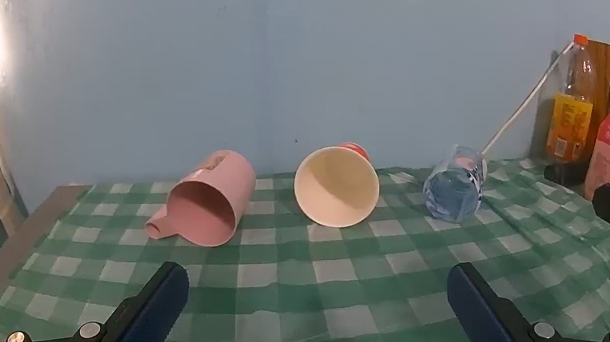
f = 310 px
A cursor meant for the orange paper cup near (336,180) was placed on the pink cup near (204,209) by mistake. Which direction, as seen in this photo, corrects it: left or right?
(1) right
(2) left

1

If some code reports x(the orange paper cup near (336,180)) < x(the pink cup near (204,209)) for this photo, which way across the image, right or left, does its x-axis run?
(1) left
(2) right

1

